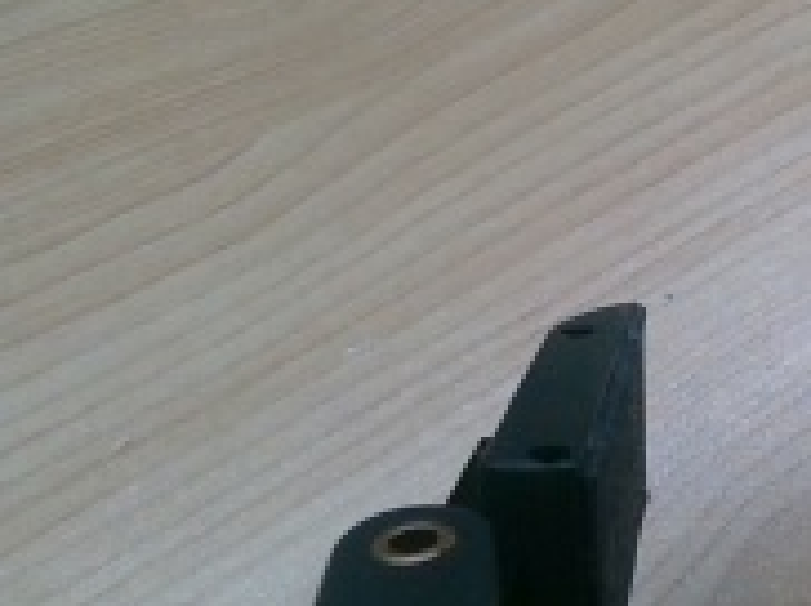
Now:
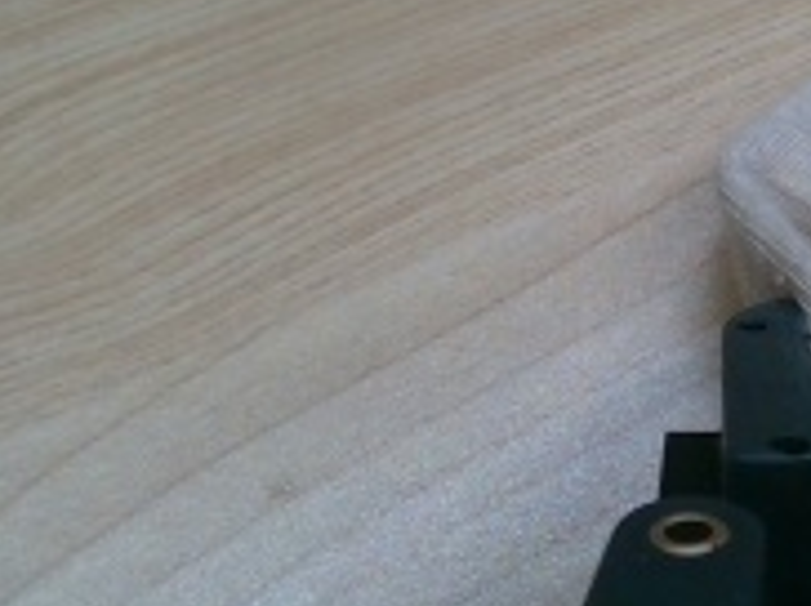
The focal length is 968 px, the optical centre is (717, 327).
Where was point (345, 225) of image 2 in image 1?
[485, 2]
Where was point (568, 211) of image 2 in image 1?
out of view
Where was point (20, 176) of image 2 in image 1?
out of view
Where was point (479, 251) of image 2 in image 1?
[566, 9]
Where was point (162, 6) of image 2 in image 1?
out of view
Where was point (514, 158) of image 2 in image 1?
out of view
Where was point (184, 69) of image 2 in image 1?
out of view
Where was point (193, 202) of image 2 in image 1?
out of view
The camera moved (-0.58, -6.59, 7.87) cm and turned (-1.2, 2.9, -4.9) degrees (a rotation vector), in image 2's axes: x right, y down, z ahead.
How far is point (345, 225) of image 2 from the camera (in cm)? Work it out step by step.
Match in image 1: (485, 2)
Lens distortion: small
Corrected for the turn = (485, 2) rotated by (1.2, -2.9, 4.9) degrees = (461, -46)
Parallax in y = -46 - 225 = -271 px
Pixels from centre = -46 - 327 = -373 px
Depth = (focal length × move down - pixels from centre × move ahead) / parallax = (968 × (-6.59) - (-373) × 7.87) / (-271) = (-6379.12 - (-2935.51)) / (-271) = -3443.61 / (-271) = 12.7 cm
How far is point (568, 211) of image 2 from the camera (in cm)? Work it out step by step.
Match in image 1: out of view, so can't triangulate
Estimated depth ≈ 13.1 cm
